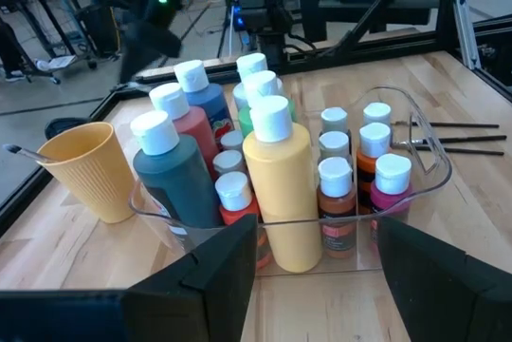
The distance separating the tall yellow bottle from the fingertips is 10cm.
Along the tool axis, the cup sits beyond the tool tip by 22cm.
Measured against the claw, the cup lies left.
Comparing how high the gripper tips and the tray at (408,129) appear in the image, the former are lower.
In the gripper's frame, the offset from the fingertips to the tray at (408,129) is 16cm to the right, 4cm down and 35cm forward.
